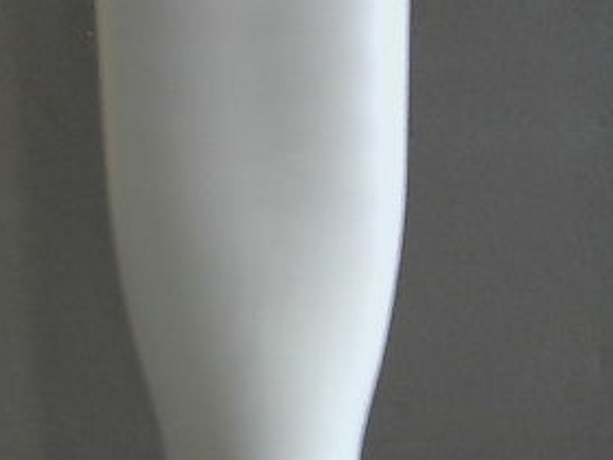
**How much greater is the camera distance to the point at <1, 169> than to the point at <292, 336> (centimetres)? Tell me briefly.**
16.9 cm behind.

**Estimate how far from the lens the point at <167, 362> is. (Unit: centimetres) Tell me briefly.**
Approximately 11.1 cm.

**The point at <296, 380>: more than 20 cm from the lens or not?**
no

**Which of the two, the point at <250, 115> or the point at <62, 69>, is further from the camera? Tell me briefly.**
The point at <62, 69> is farther.

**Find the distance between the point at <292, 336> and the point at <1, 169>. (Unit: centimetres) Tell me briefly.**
The distance is about 19.1 cm.

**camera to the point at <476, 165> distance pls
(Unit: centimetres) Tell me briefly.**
Maybe 29.1 cm.

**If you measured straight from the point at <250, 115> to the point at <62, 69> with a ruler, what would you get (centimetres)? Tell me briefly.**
Close to 18.2 cm.

